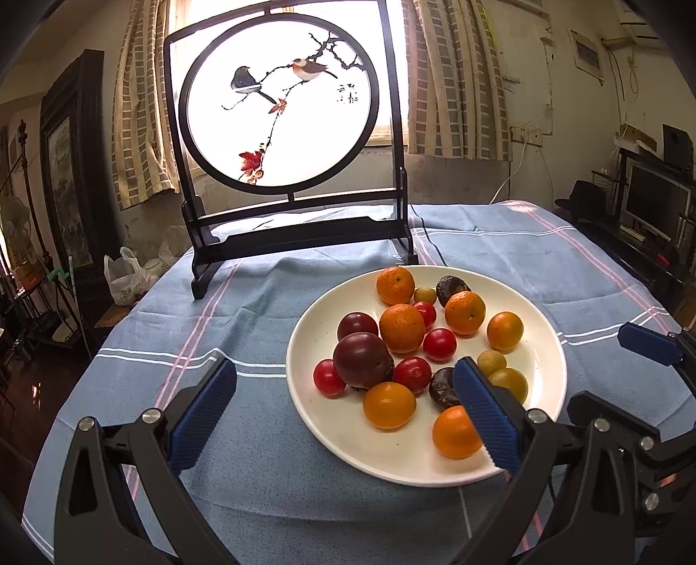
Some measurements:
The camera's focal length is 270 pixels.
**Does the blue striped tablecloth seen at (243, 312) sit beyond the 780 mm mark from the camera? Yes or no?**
No.

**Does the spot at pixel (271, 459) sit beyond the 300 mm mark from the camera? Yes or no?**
No.

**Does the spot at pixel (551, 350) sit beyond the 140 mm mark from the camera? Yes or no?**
Yes.

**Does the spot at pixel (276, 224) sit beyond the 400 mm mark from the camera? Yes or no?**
Yes.

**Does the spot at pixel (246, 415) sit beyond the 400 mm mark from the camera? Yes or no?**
No.

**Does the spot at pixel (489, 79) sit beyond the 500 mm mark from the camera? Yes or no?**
Yes.

